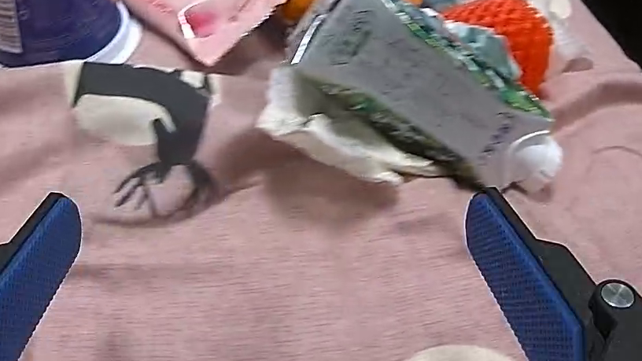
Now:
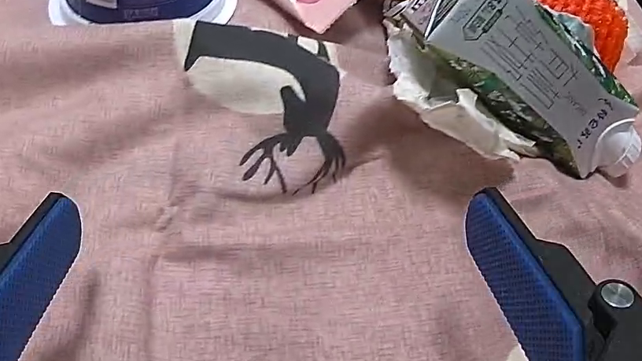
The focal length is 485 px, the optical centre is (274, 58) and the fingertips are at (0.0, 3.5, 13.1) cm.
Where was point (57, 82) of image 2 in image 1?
out of view
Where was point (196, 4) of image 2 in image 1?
[94, 45]
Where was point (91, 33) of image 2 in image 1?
out of view
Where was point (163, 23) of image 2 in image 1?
[56, 65]
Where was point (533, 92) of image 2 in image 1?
[418, 111]
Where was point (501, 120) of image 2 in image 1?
[390, 141]
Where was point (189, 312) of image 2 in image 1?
[64, 324]
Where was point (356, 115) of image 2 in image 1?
[224, 143]
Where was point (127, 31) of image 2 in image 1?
[25, 74]
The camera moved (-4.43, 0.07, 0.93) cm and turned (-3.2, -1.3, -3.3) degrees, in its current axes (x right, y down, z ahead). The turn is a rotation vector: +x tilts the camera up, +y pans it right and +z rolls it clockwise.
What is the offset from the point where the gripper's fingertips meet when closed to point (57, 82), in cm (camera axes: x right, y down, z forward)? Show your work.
Same point in image 1: out of view, so can't triangulate
Depth by eye ~ 16.4 cm
Right of the camera ~ -7.9 cm
Down from the camera ~ 0.9 cm
From the fingertips = (right, down, depth) - fingertips = (-7.9, 0.9, 16.4) - (0.0, 3.5, 13.1) = (-7.9, -2.6, 3.3) cm
Would the fingertips close on that exact spot? no
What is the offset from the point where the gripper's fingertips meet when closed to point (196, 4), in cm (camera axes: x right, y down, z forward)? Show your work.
Same point in image 1: (94, 45)
Lens distortion: too large to triangulate
Depth by eye ~ 20.7 cm
Right of the camera = (x - centre x) * depth / focal length = (196 - 274) * 20.7 / 485 = -3.3 cm
Down from the camera = (y - centre y) * depth / focal length = (4 - 58) * 20.7 / 485 = -2.3 cm
From the fingertips = (right, down, depth) - fingertips = (-3.3, -2.3, 20.7) - (0.0, 3.5, 13.1) = (-3.3, -5.8, 7.6) cm
Would the fingertips close on that exact spot? no
